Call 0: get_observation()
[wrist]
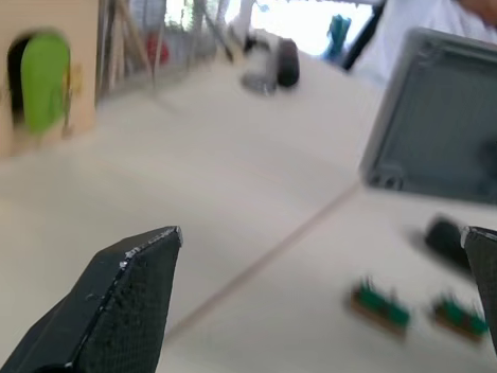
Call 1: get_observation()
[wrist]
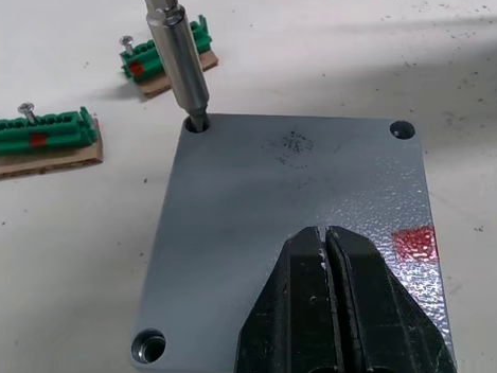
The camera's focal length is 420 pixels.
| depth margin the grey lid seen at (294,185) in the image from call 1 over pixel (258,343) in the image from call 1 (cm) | 4.8 |
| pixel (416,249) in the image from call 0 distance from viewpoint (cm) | 37.7 |
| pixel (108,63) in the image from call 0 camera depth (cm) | 40.4 |
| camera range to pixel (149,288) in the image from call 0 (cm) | 8.1 |
